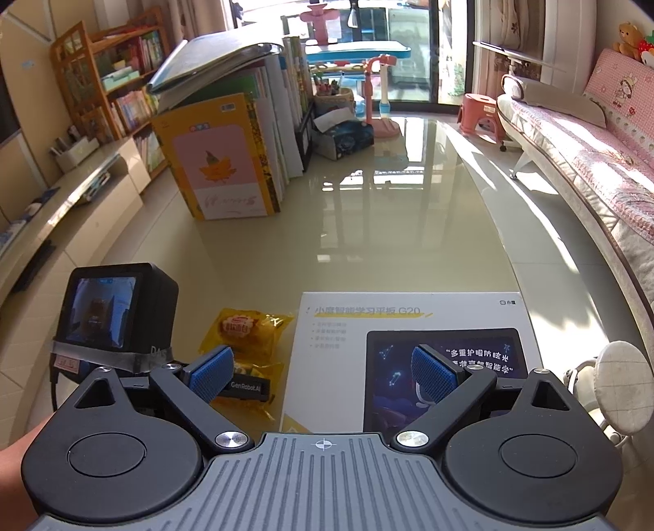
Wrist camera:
Which has the larger depth value, the tissue box seen at <348, 138> or pixel <187, 318>?
Options: pixel <187, 318> | the tissue box seen at <348, 138>
the tissue box seen at <348, 138>
Depth of pixel <126, 197> from the viewer?
Options: 49 inches | 101 inches | 70 inches
49 inches
checking depth order, pixel <218, 199> or pixel <119, 277> nearer the camera?
Options: pixel <218, 199> | pixel <119, 277>
pixel <119, 277>
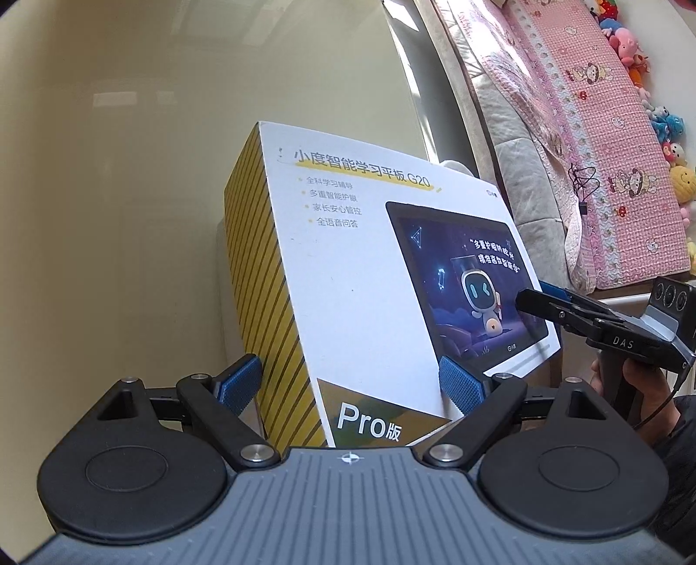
Which has the larger depth value, the large white tablet box seen at <348, 278> or the pink-covered sofa seen at <587, 109>?
Options: the pink-covered sofa | the large white tablet box
the pink-covered sofa
Depth of pixel <442, 224> from the viewer?
Options: 5 inches | 3 inches | 8 inches
8 inches
checking depth order, pixel <462, 15> or pixel <172, 379> nearer the camera?
Options: pixel <172, 379> | pixel <462, 15>
pixel <172, 379>
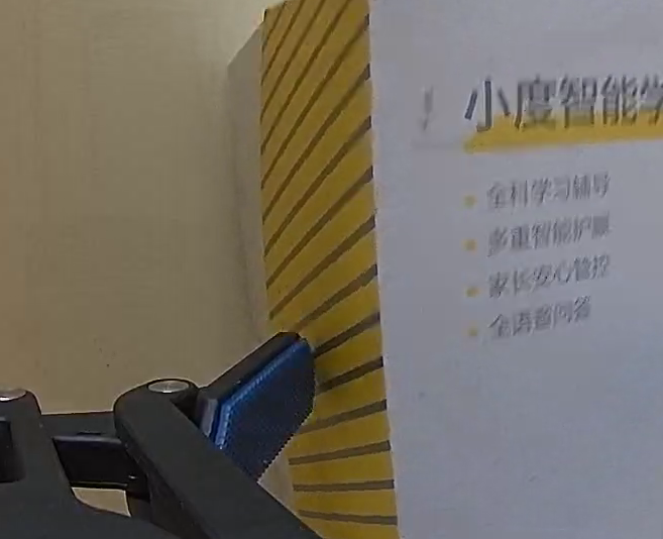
Which has the larger depth value, pixel <548, 289> or the glossy cream table seen at <6, 18>?
Options: pixel <548, 289> | the glossy cream table seen at <6, 18>
the glossy cream table seen at <6, 18>
Depth of pixel <561, 315> from the viewer?
Options: 5 inches | 3 inches | 2 inches | 10 inches
5 inches
checking depth order, pixel <196, 496> or pixel <531, 239> nearer the camera?
Options: pixel <531, 239> | pixel <196, 496>
pixel <196, 496>
